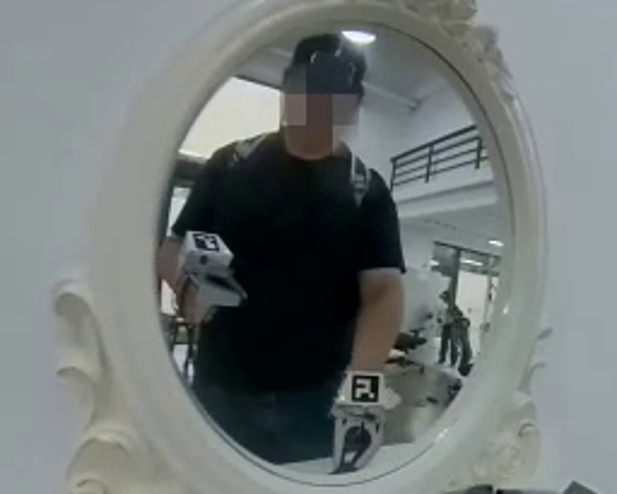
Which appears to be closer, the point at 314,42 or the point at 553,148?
the point at 314,42

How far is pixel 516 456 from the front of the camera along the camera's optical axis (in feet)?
1.491

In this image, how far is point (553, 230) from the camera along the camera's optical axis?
48.8 cm

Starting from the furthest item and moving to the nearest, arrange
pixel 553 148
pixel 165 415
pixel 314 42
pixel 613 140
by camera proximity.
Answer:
pixel 613 140 → pixel 553 148 → pixel 314 42 → pixel 165 415

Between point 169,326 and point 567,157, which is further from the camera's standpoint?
point 567,157

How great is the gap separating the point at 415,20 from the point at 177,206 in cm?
34.0

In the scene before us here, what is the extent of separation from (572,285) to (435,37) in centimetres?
45.5

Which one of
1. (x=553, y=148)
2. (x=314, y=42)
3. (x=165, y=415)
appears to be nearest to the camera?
(x=165, y=415)

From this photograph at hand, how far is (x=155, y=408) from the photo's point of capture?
0.341 m

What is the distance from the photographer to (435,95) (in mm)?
474

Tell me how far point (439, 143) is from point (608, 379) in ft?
2.075

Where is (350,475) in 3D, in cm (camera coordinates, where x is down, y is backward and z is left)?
(29.7, -43.3, -3.4)

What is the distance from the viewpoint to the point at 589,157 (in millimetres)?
531

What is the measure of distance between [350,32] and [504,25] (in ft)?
0.807

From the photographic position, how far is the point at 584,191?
525mm

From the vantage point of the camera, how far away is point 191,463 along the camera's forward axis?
0.345 m

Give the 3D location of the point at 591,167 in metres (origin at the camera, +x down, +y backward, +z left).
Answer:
(-0.174, -0.535, -0.496)

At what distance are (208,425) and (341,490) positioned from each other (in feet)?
0.587

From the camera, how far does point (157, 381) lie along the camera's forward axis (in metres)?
0.344

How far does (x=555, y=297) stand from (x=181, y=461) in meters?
0.562

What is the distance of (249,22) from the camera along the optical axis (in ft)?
1.205

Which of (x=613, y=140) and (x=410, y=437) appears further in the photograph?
(x=613, y=140)

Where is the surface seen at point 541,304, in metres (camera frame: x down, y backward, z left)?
(0.082, -0.473, -0.346)
